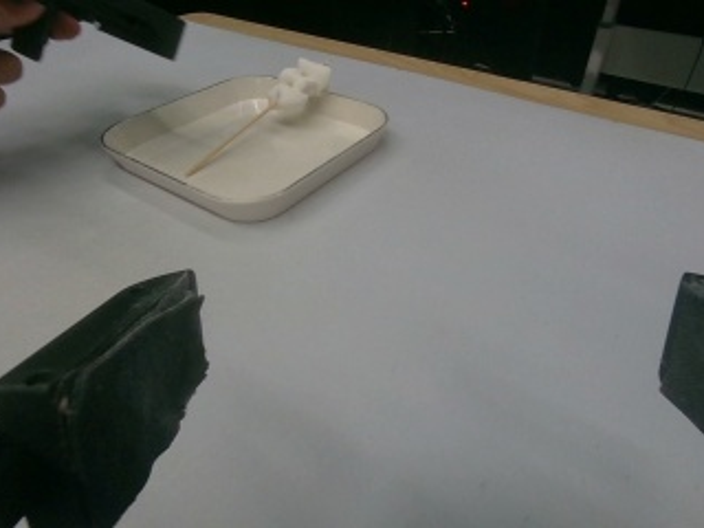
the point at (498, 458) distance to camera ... 6.5 inches
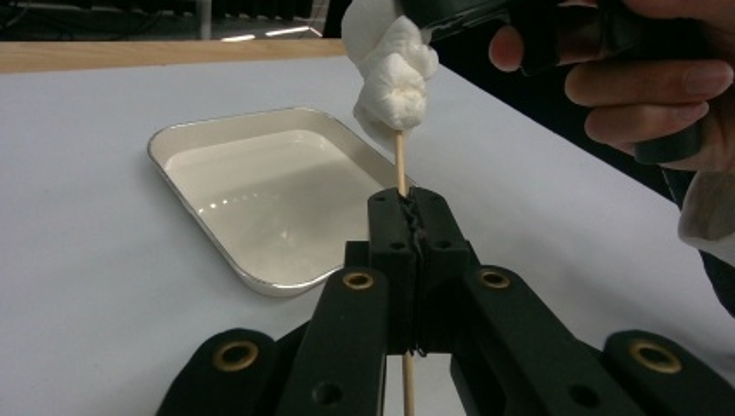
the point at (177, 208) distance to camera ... 8.8 inches
